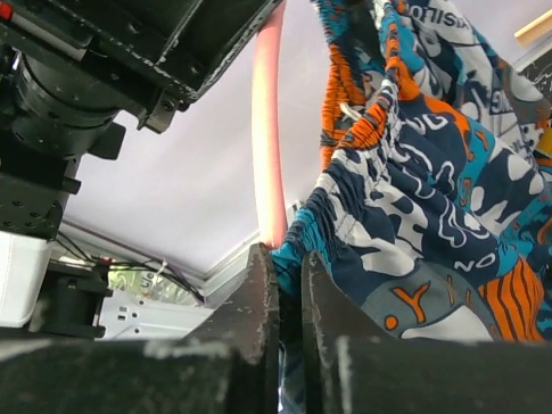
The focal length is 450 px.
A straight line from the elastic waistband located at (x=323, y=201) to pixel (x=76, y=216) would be 76.0cm long.
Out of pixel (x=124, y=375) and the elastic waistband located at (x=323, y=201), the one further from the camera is the elastic waistband located at (x=323, y=201).
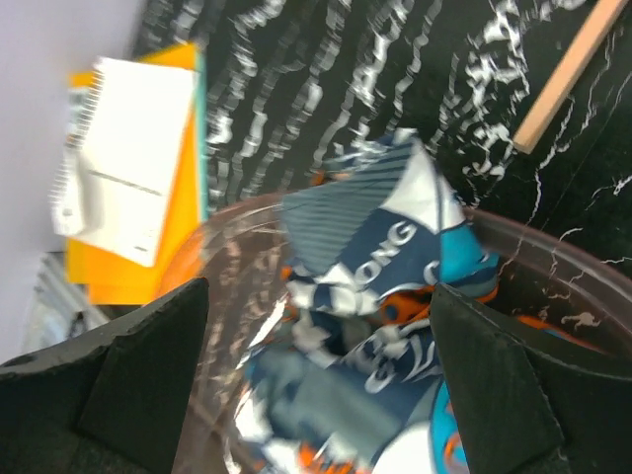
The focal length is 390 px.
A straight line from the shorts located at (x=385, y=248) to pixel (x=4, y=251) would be 68.4cm long.
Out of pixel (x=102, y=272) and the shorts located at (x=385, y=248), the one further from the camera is pixel (x=102, y=272).
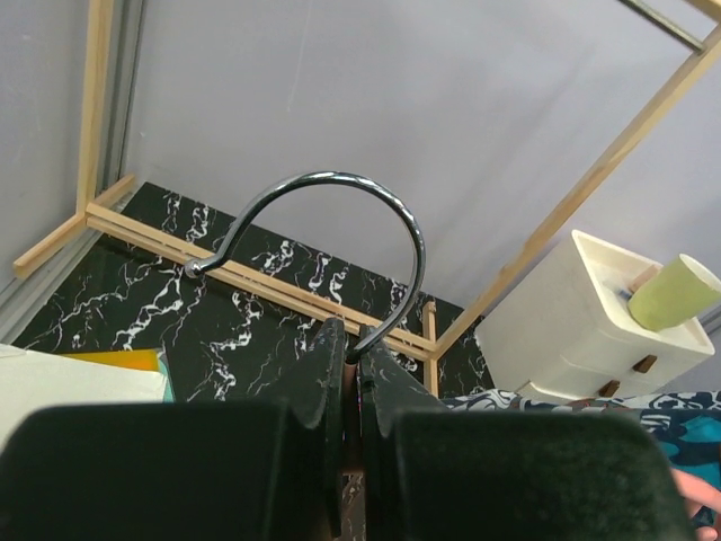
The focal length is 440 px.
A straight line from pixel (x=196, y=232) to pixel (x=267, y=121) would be 22.2cm long.
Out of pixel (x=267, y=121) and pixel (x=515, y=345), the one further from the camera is pixel (x=515, y=345).
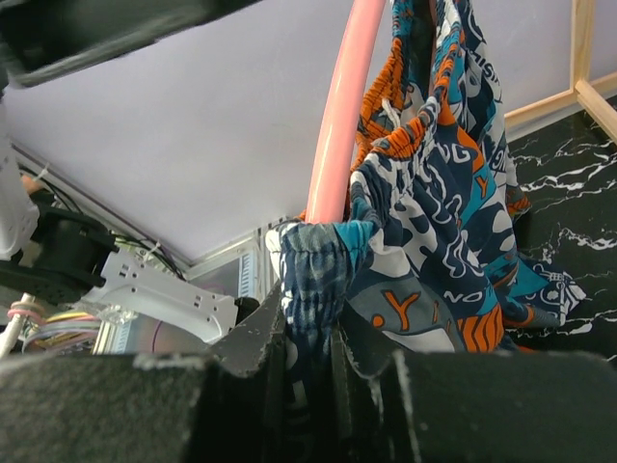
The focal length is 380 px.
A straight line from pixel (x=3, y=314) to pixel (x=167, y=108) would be 98.5cm long.
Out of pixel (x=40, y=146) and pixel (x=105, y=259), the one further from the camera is pixel (x=40, y=146).
